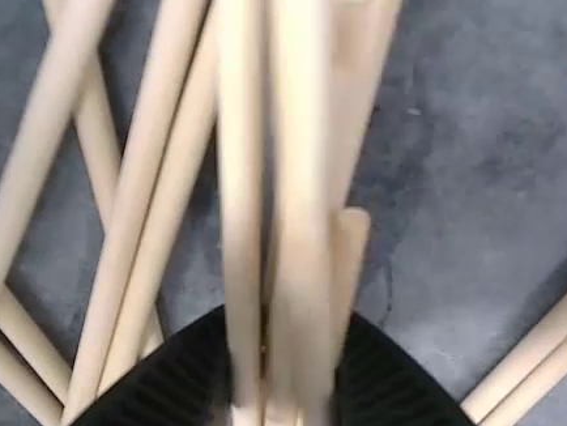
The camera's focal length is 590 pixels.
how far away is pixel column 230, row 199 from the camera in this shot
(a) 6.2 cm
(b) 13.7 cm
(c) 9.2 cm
c
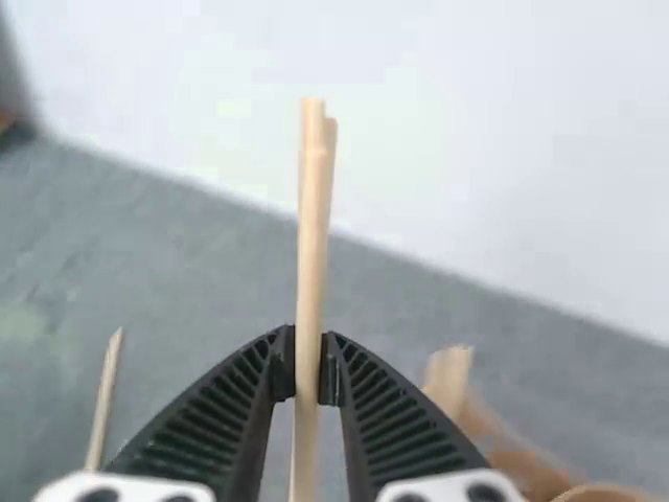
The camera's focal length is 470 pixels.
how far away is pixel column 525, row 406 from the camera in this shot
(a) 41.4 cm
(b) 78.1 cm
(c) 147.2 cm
a
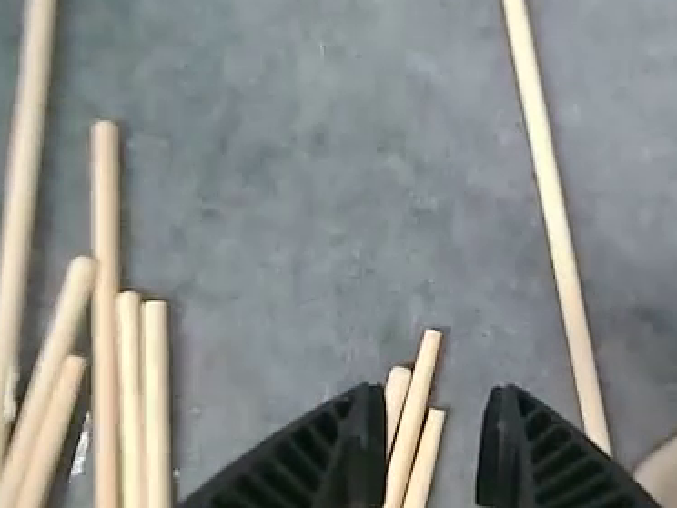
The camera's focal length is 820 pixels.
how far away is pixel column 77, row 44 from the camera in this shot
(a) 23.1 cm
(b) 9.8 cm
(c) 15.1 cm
a
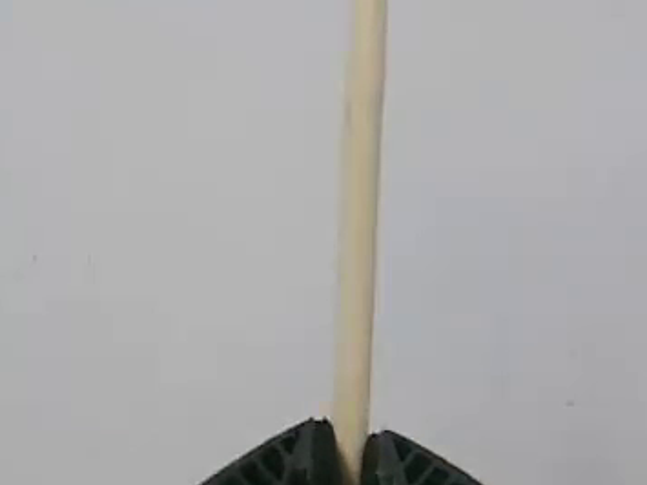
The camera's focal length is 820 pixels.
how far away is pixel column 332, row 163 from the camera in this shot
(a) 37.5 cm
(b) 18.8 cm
a
